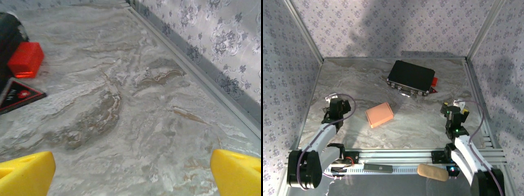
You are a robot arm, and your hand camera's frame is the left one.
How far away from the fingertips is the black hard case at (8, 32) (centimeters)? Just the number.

27.9

